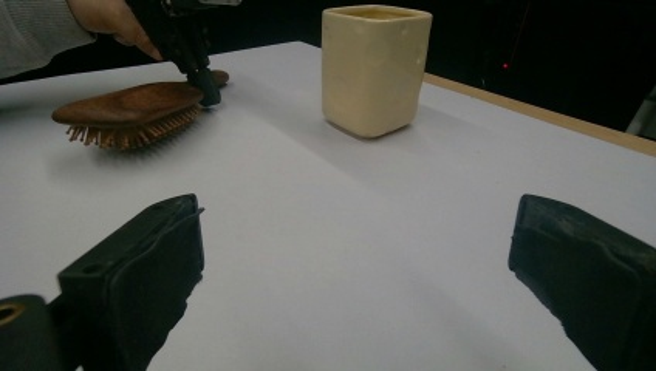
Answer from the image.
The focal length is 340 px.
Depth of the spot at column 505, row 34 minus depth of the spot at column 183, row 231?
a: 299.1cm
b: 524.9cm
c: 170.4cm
c
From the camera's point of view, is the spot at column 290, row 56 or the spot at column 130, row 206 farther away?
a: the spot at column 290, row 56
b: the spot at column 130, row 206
a
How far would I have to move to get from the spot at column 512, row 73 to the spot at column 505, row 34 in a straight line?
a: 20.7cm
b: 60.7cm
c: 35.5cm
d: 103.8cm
a
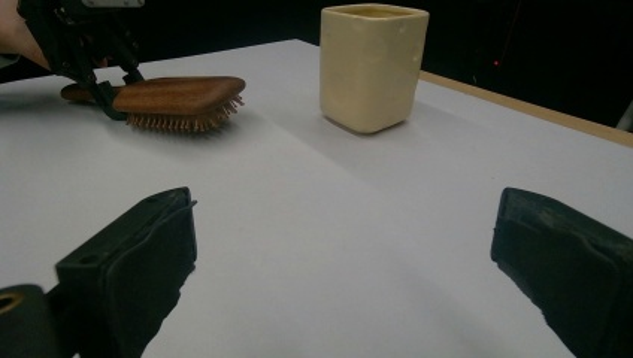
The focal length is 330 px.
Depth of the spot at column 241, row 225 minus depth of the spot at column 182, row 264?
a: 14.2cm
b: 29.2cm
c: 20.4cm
a
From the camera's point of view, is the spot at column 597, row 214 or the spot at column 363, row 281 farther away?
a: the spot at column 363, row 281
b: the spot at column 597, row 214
b
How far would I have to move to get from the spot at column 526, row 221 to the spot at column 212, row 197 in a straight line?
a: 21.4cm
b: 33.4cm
a
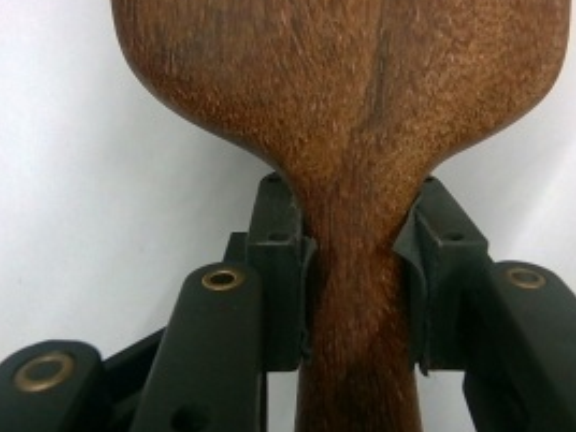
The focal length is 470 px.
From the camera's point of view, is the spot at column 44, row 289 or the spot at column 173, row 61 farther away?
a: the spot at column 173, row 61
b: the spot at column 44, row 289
b
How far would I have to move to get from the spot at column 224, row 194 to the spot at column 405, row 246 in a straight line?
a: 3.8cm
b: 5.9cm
b
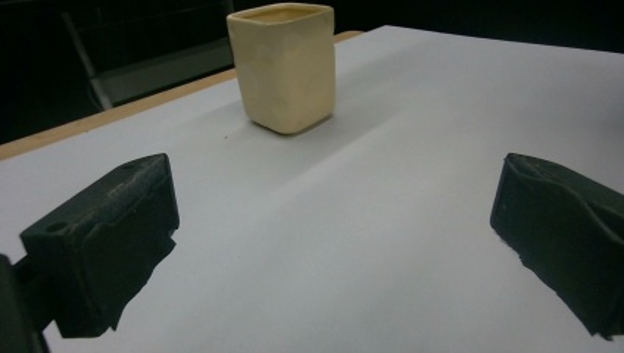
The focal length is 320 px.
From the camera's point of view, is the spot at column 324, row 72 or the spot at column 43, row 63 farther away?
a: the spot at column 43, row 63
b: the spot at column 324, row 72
a
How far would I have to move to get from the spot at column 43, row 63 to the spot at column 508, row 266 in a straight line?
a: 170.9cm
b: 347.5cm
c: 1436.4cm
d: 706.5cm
a
